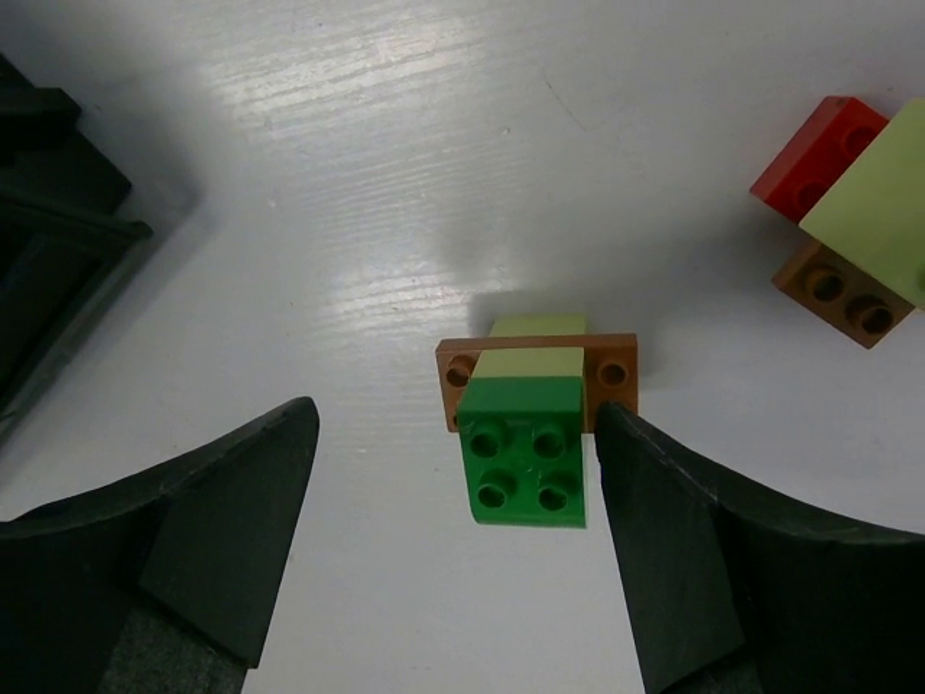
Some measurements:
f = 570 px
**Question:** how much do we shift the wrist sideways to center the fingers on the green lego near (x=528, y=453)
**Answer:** It's 19 mm to the right.

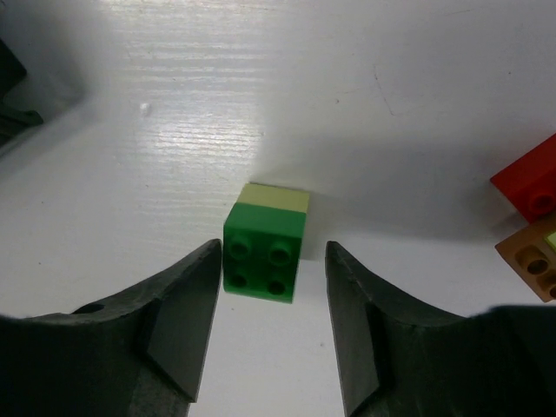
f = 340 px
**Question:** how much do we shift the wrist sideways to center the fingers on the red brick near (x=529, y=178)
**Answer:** It's 102 mm to the right.

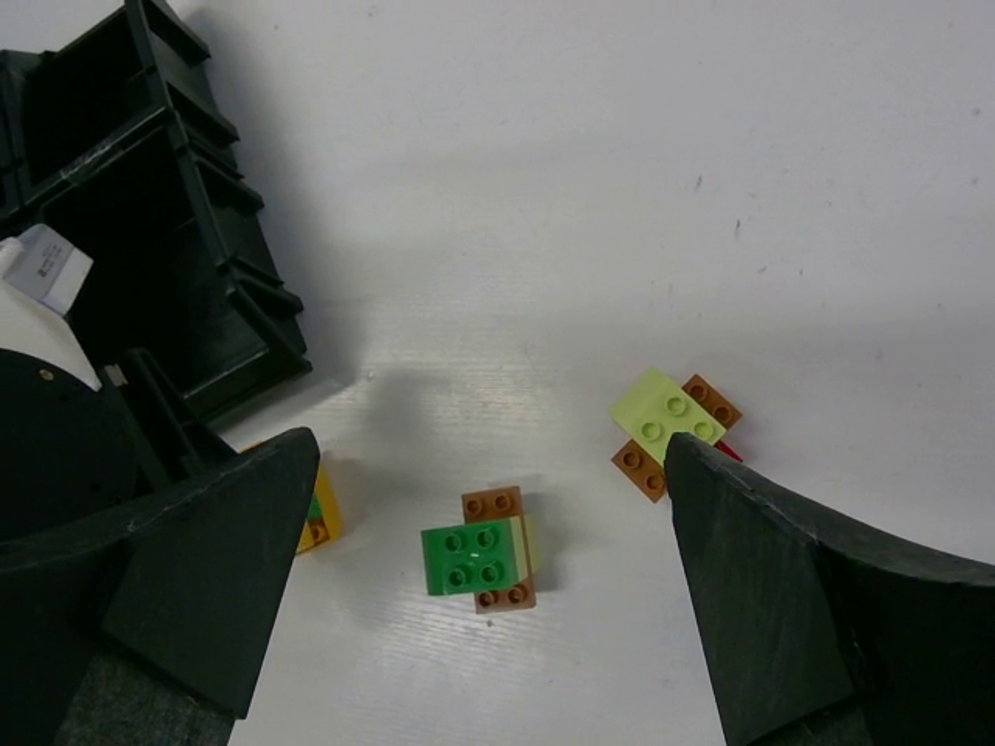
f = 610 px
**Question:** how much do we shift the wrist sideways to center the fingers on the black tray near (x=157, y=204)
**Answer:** It's 249 mm to the left.

